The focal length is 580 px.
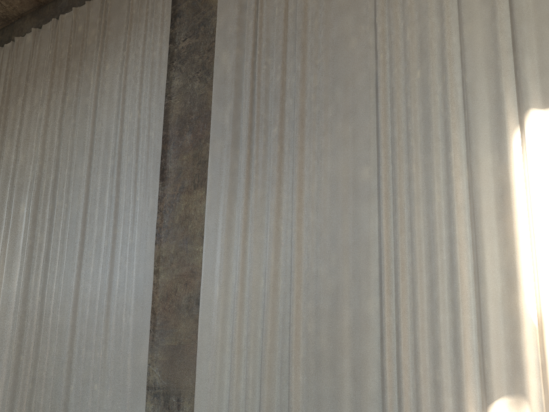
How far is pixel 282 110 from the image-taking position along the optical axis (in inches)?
309

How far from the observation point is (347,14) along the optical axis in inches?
305

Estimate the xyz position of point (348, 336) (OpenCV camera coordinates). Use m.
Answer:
(0.83, 1.47, 6.38)

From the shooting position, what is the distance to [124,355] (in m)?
8.08

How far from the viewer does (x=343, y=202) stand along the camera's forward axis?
6.92 metres

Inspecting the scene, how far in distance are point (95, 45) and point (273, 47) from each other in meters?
3.99

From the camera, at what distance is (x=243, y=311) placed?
7.22 metres

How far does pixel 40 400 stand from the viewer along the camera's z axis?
28.7 ft

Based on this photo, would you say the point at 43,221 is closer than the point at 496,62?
No

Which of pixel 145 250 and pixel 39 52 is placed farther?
pixel 39 52

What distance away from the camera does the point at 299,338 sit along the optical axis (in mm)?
6693

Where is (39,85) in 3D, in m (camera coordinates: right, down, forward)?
(-4.49, -2.29, 11.26)

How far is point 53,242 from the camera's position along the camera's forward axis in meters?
9.65

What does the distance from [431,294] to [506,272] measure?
776 millimetres

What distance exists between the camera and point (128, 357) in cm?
804

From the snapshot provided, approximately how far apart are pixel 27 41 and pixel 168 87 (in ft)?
14.3

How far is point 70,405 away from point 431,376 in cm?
551

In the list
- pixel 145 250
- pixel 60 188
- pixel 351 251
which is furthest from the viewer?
pixel 60 188

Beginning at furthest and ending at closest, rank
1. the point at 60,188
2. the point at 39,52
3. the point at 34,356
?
the point at 39,52
the point at 60,188
the point at 34,356

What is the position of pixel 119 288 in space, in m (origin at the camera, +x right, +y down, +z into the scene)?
(-2.31, 1.23, 8.50)

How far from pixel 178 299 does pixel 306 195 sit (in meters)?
2.42

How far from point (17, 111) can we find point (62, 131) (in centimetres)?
165

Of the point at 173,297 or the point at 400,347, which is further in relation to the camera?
the point at 173,297
